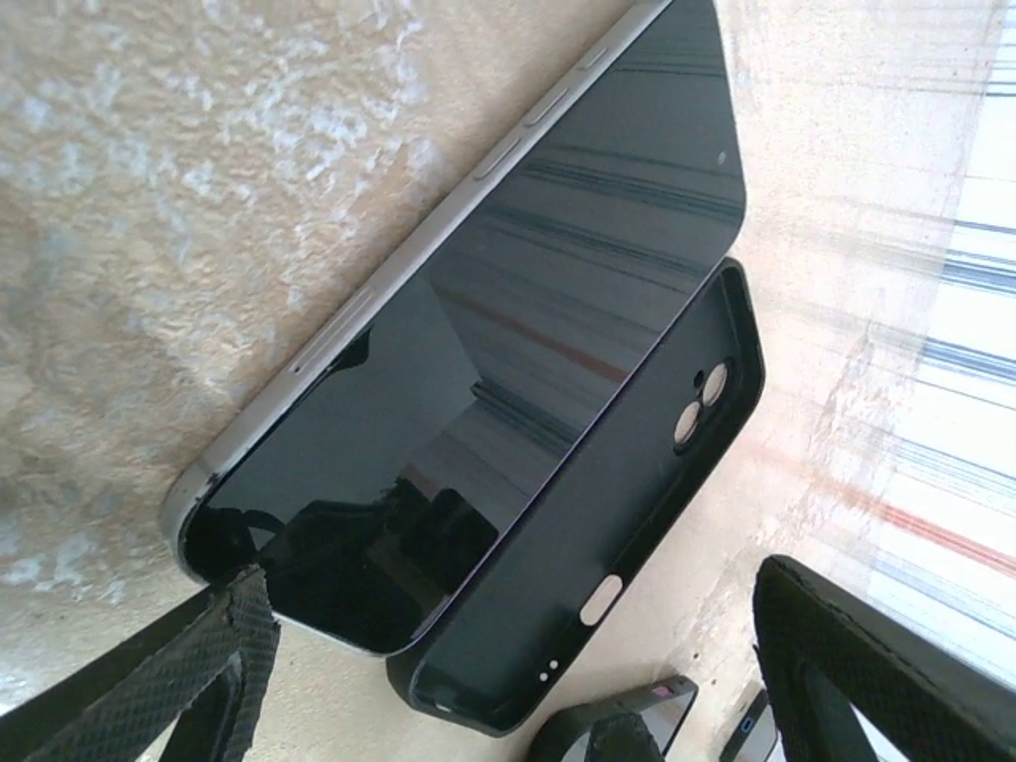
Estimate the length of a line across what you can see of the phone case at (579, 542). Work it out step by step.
Physical span ≈ 15.1 cm
Opposite edges: (435, 714), (756, 333)
Span in the image = sqrt((756 - 435)^2 + (714 - 333)^2) = 498 px
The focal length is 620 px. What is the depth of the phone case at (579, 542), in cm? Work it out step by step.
Depth = focal length * physical span / span in the image = 620 * 15.1 / 498 = 18.8 cm
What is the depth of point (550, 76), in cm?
11.6
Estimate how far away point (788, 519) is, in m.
0.375
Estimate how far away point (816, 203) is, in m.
0.230
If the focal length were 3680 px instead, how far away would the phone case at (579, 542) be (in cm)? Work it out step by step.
Depth = focal length * physical span / span in the image = 3680 * 15.1 / 498 = 111.6 cm
